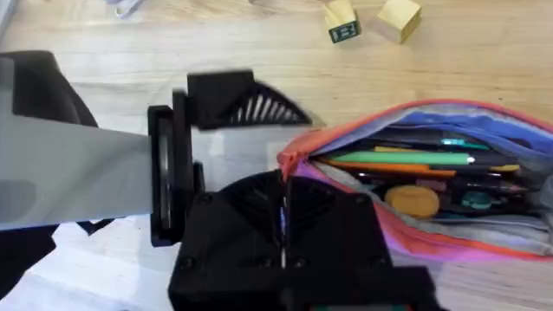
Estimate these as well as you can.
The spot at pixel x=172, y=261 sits 0.370m from the camera.
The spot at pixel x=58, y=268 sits 0.424m from the camera.
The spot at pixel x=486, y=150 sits 0.253m from the camera.
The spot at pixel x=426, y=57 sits 0.313m from the camera.
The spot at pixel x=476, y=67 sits 0.296m from the camera.
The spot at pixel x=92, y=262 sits 0.408m from the camera.
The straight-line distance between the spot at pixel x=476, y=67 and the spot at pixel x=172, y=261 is 0.378m.
